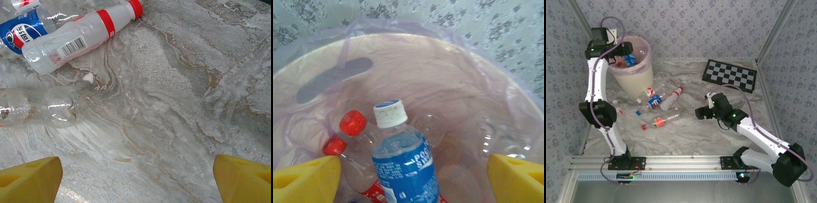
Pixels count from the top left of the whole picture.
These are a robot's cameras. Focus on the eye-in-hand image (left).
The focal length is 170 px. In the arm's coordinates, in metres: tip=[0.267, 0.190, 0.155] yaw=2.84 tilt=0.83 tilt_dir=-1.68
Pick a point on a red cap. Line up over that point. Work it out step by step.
Red cap: pixel (136, 8)
Spot straight below the gripper: (159, 164)
Error right in the image: about -0.019 m
Error up in the image: about 0.246 m
Image right, in the arm's axes = (cos(yaw), sin(yaw)) = (cos(2.84), sin(2.84)) = (-0.955, 0.297)
Image up, in the arm's axes = (-sin(yaw), cos(yaw)) = (-0.297, -0.955)
Move = error right * image right + error up * image up = -0.019 * (-0.955, 0.297) + 0.246 * (-0.297, -0.955) = (-0.055, -0.241) m
Target = tip + move = (0.267, 0.190) + (-0.055, -0.241) = (0.212, -0.051) m
Length of the move = sqrt((-0.055)^2 + (-0.241)^2) = 0.247 m
Lined up already (within 0.02 m)? 0.247 >= 0.02, so no
